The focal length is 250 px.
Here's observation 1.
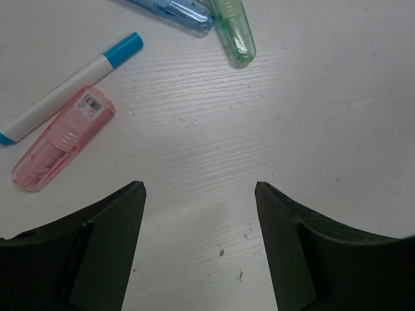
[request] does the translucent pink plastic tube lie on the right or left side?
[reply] left
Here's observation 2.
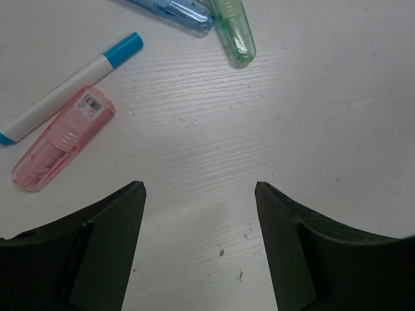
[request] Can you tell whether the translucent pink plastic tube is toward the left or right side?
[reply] left
